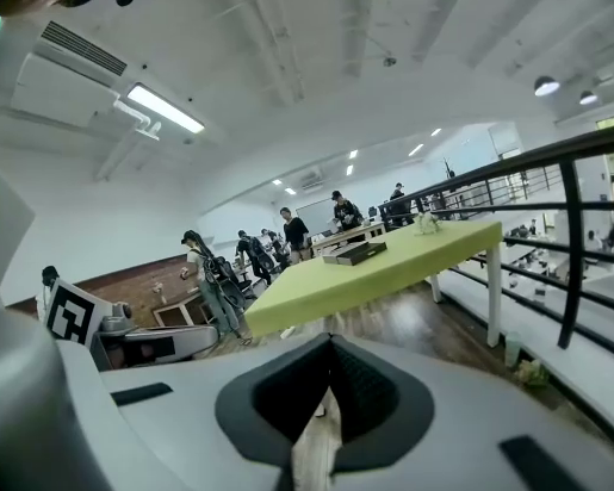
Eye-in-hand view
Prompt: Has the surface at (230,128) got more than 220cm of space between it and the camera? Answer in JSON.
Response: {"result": true}

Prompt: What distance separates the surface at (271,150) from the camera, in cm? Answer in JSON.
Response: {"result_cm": 314.7}

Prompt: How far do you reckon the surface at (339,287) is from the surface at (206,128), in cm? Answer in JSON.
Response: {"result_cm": 362.9}

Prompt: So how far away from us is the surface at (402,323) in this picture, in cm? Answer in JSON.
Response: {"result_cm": 129.6}

